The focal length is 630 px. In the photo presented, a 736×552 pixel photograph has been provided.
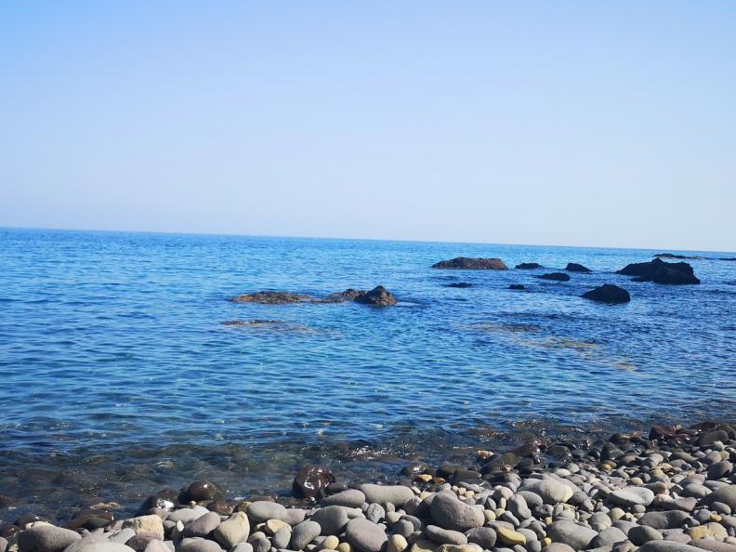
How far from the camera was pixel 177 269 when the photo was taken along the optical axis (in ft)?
170

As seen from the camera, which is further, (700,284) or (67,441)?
(700,284)

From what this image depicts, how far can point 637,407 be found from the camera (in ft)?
39.2

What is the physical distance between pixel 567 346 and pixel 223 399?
11521 mm

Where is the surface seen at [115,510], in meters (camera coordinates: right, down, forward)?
(-2.80, 2.63, 7.05)

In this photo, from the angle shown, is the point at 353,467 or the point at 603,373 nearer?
the point at 353,467

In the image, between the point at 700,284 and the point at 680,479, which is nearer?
the point at 680,479

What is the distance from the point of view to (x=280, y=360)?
15.9m

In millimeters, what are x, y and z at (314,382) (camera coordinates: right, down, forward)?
(-1123, 2288, 13461)

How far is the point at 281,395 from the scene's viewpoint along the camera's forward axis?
12.2 metres

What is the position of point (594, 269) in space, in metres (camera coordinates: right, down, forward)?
(27.67, -0.68, 75.94)

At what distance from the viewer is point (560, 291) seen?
4240 cm

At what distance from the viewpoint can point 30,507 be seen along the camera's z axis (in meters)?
7.09

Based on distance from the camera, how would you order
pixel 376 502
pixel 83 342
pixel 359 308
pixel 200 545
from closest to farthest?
pixel 200 545
pixel 376 502
pixel 83 342
pixel 359 308

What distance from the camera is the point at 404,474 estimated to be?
331 inches

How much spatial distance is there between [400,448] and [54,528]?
5.03 metres

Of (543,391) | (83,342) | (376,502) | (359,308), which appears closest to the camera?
(376,502)

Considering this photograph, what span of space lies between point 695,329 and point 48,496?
23.3m

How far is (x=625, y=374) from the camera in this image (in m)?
15.0

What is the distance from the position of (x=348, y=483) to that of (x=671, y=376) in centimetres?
1026

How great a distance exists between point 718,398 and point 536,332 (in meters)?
9.54

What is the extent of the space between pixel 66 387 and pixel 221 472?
5384 millimetres

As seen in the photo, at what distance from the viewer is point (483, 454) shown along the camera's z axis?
9232 millimetres
